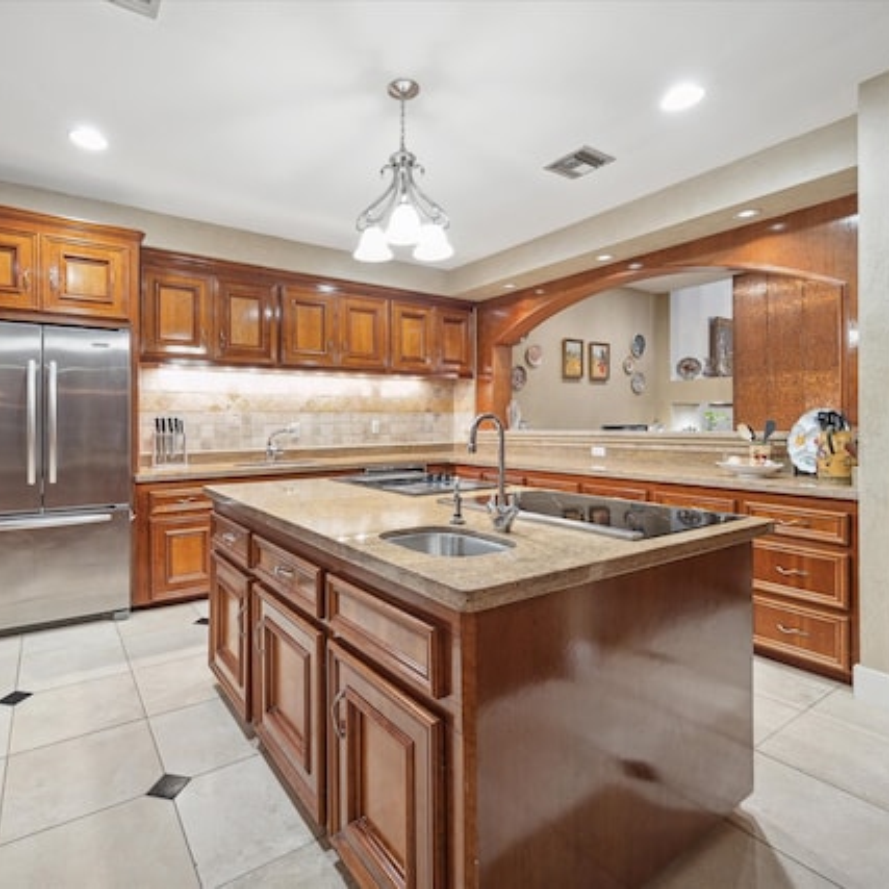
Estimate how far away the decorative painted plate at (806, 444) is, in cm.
295.9
